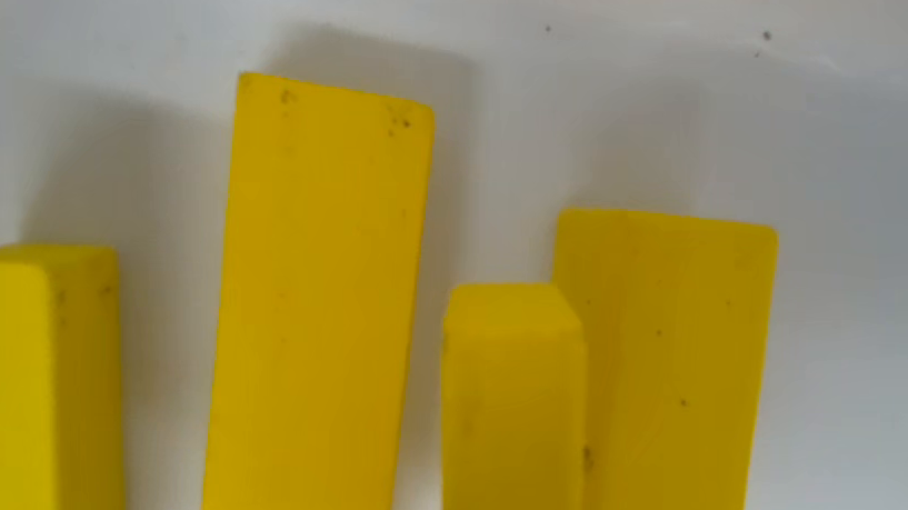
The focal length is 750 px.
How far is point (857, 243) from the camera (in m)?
0.15
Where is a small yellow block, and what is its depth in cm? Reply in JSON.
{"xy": [666, 280], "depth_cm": 11.2}
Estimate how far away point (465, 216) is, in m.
0.13
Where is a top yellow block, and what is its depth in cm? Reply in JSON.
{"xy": [332, 151], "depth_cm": 11.0}
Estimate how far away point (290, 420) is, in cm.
11.3
